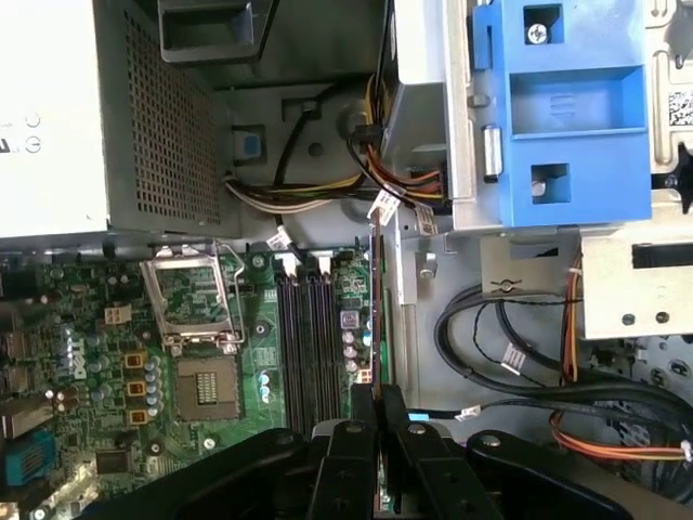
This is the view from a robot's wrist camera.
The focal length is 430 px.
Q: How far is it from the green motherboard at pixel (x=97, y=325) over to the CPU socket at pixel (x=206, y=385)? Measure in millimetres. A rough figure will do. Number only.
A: 79
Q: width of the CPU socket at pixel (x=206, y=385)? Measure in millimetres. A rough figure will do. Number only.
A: 40
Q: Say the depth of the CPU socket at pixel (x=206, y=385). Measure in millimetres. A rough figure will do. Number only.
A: 277
